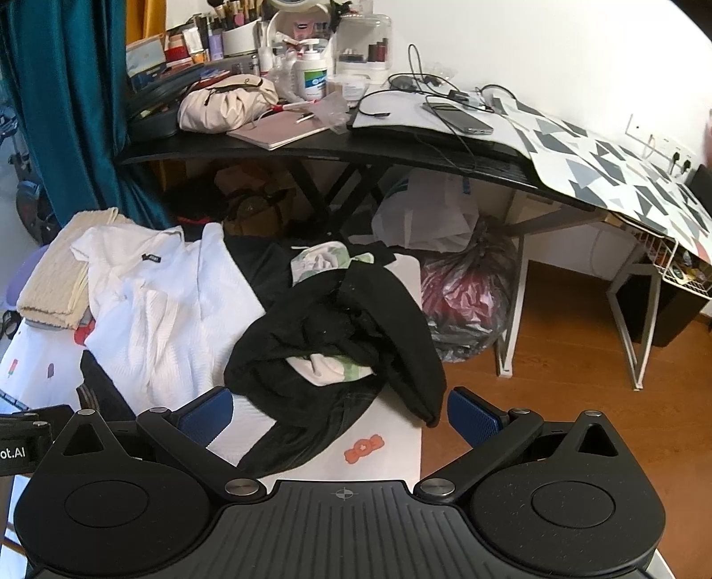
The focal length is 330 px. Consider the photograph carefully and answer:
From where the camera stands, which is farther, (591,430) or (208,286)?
(208,286)

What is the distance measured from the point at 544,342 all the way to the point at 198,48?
5.228ft

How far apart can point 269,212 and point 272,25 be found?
62.9 centimetres

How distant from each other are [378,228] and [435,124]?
1.427 feet

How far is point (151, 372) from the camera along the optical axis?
468 millimetres

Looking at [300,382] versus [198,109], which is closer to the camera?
[300,382]

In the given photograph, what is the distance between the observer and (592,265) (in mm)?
1264

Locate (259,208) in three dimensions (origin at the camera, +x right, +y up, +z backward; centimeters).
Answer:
(-25.8, 32.6, -102.0)

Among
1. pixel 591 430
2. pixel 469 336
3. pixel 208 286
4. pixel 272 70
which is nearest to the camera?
pixel 591 430

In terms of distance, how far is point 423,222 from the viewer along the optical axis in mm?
947

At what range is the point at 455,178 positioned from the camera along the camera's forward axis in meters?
0.944

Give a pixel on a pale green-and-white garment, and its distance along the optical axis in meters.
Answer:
[332, 368], 0.426 meters

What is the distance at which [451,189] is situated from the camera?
917 mm

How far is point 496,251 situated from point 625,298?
897 mm

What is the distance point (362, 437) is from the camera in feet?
1.544

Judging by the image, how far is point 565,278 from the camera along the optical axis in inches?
52.63

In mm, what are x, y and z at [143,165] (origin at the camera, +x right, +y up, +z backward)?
(-554, 408, -767)

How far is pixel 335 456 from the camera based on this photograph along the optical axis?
452 mm
